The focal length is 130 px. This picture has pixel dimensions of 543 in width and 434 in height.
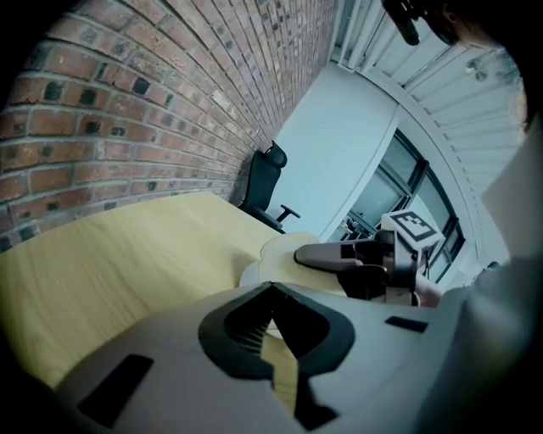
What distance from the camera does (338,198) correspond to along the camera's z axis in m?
1.369

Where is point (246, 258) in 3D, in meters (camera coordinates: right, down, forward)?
(-0.053, 0.083, 0.261)

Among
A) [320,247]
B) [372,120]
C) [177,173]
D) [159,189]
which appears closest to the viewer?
[320,247]

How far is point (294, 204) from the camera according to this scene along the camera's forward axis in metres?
1.471

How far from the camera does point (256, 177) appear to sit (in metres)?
1.000

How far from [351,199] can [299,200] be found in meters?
0.613

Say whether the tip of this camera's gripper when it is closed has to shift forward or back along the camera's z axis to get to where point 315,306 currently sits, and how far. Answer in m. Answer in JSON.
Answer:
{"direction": "back", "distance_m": 0.046}

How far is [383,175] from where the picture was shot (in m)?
1.501

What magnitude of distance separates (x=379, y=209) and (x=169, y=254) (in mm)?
2395

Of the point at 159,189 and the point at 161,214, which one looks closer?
the point at 161,214

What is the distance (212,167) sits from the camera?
669 millimetres

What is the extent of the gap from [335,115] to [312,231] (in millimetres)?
1419

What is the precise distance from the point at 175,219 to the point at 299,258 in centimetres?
26.3

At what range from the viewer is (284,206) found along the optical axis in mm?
1390

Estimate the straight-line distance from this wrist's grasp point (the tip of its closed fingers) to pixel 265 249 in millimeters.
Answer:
76

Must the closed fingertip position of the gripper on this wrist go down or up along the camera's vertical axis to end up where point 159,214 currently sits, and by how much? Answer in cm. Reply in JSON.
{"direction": "up", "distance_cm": 6.2}

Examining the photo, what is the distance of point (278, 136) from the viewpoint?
1318mm

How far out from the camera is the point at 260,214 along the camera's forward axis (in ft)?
2.823

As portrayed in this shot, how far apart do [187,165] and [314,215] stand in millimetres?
1328

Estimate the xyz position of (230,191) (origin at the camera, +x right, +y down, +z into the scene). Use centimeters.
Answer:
(-36.2, -24.4, 108.3)

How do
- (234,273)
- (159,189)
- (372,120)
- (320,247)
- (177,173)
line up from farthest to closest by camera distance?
(372,120) → (177,173) → (159,189) → (234,273) → (320,247)

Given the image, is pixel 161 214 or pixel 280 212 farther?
pixel 280 212

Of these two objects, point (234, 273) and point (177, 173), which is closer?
point (234, 273)

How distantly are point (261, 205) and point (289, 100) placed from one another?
1.063 meters

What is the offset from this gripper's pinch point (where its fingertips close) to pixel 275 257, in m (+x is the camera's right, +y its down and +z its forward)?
(-0.003, 0.000, 0.064)

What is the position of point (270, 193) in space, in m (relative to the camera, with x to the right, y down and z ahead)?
(-0.014, -0.264, 1.321)

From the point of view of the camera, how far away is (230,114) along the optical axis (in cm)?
51.7
